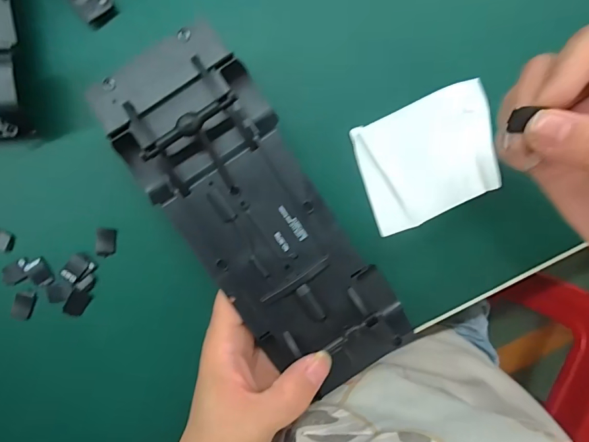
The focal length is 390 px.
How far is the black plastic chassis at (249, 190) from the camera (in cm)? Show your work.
Edges: (144, 52), (358, 373)
Actual span: about 19.5 cm
Span in the image = sqrt((358 - 144)^2 + (373 - 52)^2) = 386 px
Distance from the camera = focal length * actual span / span in the image = 390 * 19.5 / 386 = 19.7 cm
